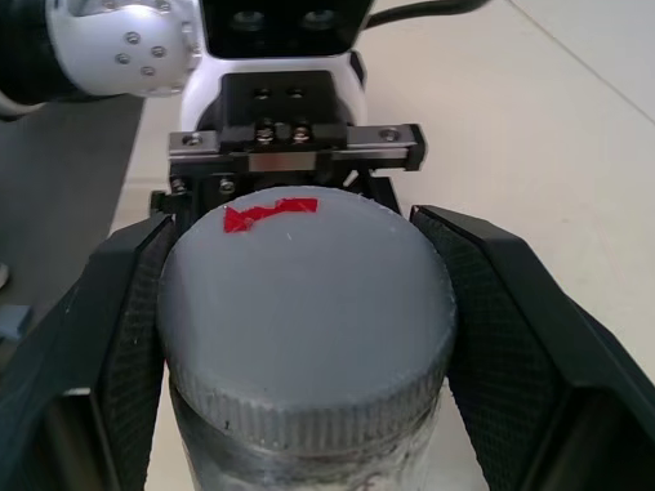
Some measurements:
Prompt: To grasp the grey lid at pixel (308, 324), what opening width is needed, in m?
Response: 0.044 meters

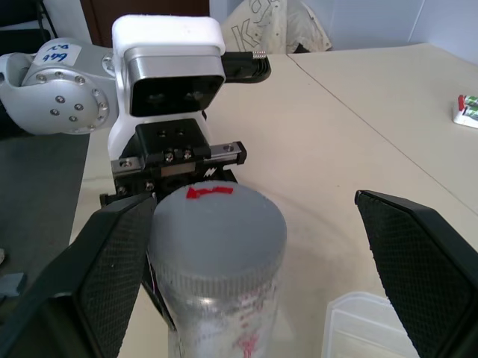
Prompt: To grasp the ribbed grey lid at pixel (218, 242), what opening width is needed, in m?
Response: 0.043 meters

